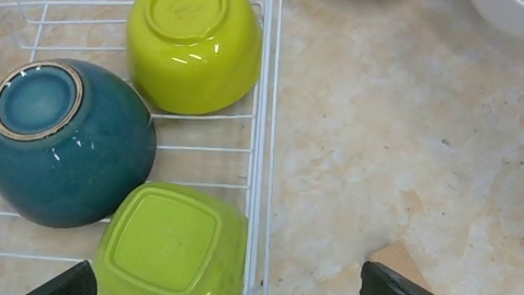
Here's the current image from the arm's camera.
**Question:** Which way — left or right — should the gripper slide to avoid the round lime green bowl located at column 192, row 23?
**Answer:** right

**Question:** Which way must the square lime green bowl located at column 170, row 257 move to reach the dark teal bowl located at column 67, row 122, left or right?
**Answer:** left

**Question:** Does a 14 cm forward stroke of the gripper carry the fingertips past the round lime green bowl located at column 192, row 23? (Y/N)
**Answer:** N

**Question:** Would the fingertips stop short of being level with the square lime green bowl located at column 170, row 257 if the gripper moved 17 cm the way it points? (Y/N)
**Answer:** N

